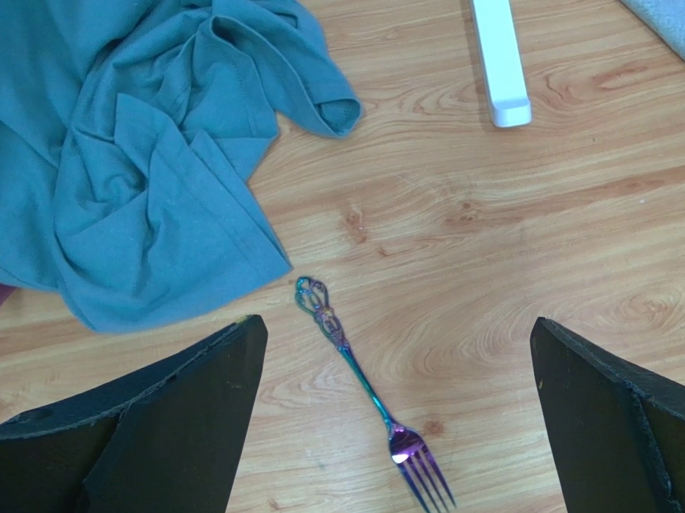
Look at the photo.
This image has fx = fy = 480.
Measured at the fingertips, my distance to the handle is 0.241 m.
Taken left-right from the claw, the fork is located 0.009 m right.
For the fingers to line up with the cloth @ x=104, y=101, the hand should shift 0.225 m left.
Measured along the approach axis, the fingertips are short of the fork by 0.042 m.
